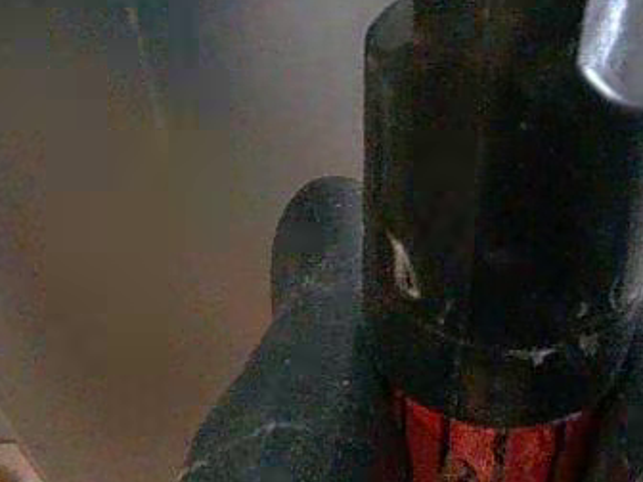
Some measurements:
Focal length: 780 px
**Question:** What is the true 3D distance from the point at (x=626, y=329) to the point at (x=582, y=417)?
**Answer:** 0.009 metres

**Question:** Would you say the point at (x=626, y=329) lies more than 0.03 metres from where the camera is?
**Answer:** yes

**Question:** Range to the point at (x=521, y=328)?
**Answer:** 0.058 metres

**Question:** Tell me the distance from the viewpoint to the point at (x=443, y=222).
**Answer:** 0.056 metres

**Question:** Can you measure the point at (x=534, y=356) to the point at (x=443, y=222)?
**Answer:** 0.014 metres

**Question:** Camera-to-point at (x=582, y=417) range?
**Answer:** 0.066 metres

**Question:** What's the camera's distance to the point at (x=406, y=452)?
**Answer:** 0.072 metres

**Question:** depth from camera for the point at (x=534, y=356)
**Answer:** 0.060 metres

